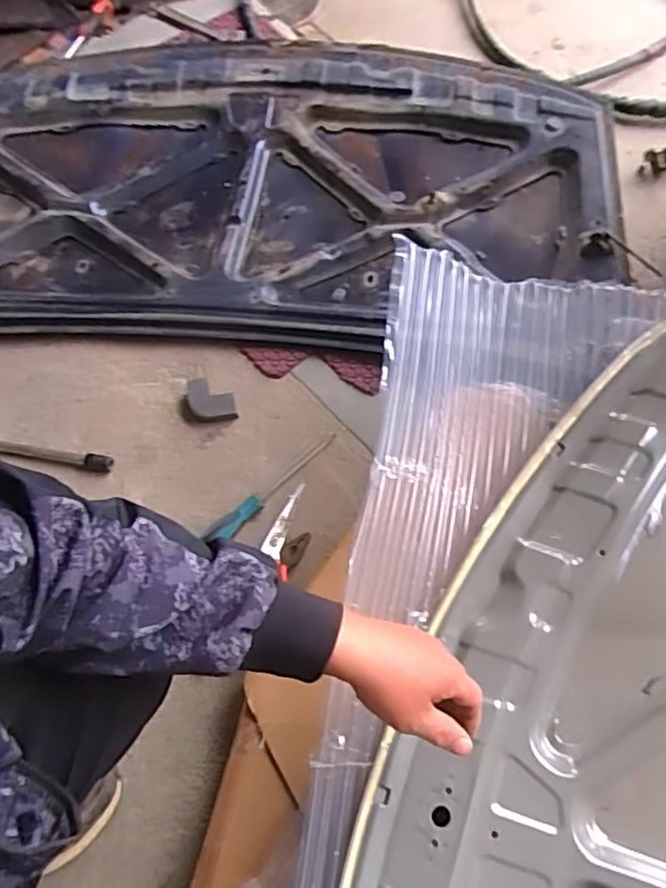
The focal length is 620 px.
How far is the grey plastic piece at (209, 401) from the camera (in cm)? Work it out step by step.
Edge pixels: (181, 401), (235, 401)
Actual size ≈ 8.5 cm
Size in the image = 235 - 181 = 54 px
Distance from the camera = focal length × actual size / size in the image = 620 × 8.5 / 54 = 97.6 cm
